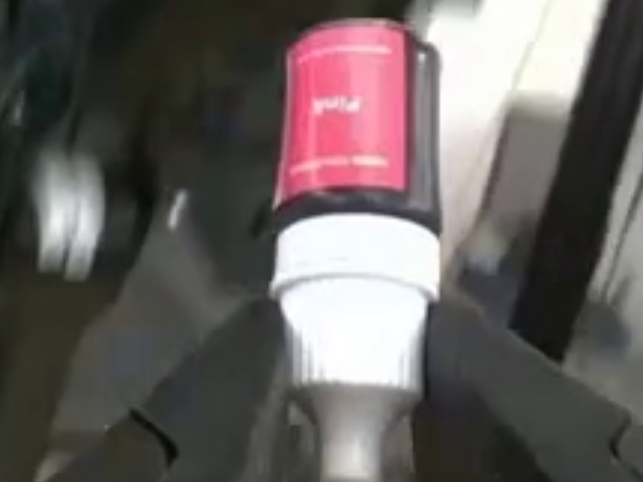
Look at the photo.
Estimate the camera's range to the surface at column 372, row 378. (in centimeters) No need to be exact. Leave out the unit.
9

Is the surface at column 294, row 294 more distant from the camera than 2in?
Yes.

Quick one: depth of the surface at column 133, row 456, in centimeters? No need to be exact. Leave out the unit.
7

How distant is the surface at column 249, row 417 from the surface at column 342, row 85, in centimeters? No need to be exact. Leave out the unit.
5

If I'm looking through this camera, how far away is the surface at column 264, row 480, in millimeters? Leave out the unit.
71

